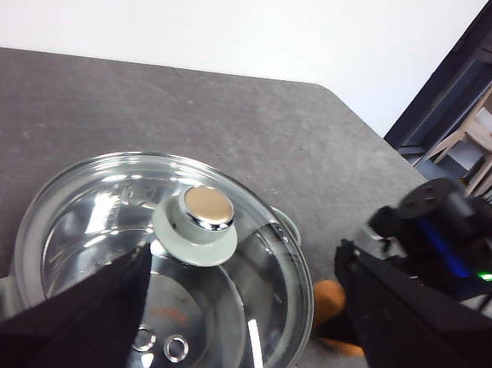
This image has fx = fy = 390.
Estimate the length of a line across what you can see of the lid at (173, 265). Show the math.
Actual size ≈ 24.8 cm
Edges: (14, 264), (305, 266)
Apparent size = √((305 - 14)² + (266 - 264)²) = 291 px
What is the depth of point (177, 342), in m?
0.385
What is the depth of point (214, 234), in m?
0.288
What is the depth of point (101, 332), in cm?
7.8
